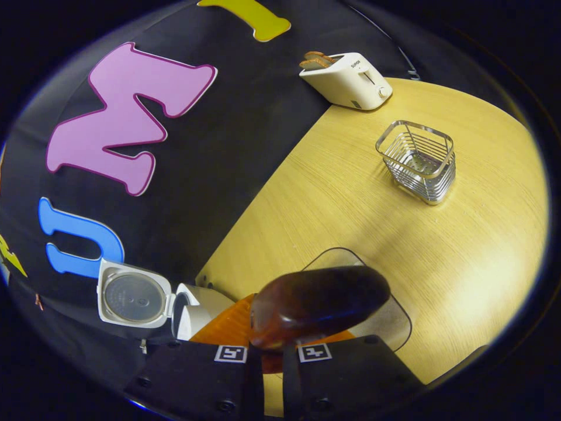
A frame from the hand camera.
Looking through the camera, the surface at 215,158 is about 42.9 centimeters away.
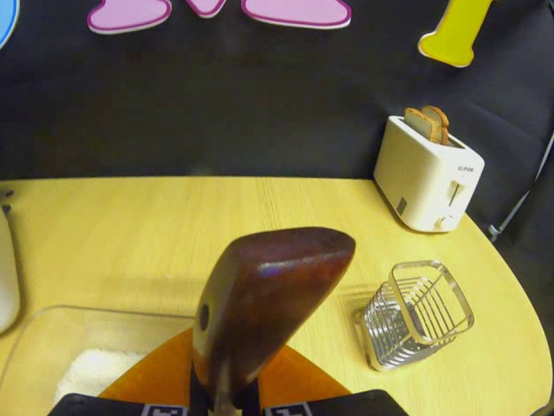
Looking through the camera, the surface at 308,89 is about 42.7 centimeters away.
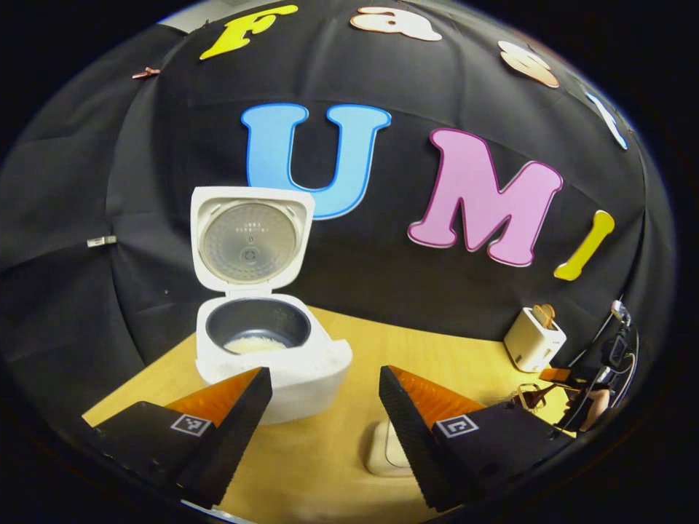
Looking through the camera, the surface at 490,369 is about 53.1 centimeters away.
